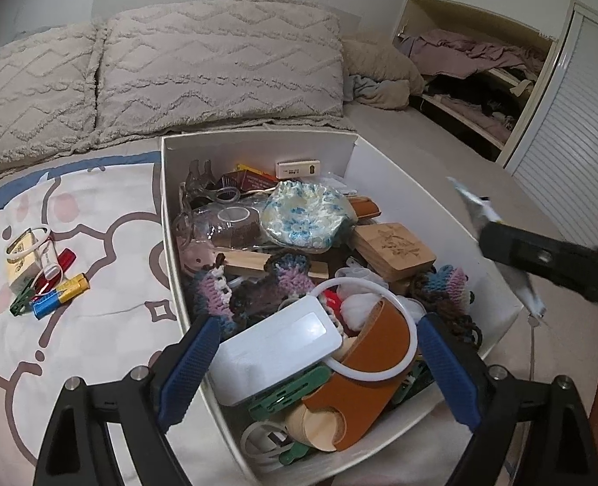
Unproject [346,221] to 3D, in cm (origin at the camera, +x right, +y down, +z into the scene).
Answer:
(4.0, -1.8, 22.2)

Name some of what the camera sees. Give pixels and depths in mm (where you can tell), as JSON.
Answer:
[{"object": "white charger", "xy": [275, 350], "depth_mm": 144}, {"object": "white box", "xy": [411, 175]}]

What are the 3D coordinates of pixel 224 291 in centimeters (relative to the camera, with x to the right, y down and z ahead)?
(-5.6, 3.7, 19.5)

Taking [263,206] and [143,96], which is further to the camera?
[143,96]

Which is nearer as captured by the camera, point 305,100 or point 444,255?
point 444,255

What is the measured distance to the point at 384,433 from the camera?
10.8 centimetres

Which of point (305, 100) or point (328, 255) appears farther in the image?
point (305, 100)

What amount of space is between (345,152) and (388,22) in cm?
122.3

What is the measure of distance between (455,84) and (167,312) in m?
1.361

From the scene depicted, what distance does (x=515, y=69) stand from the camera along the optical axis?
611 millimetres

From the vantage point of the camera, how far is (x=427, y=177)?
569mm

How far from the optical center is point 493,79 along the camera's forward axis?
729 mm

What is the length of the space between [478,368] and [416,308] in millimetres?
145

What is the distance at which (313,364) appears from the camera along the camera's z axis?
0.453 ft

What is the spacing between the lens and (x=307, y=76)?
2.002 feet

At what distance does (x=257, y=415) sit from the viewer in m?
0.128

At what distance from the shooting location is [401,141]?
2.312ft

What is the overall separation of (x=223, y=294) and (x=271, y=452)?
0.393 ft
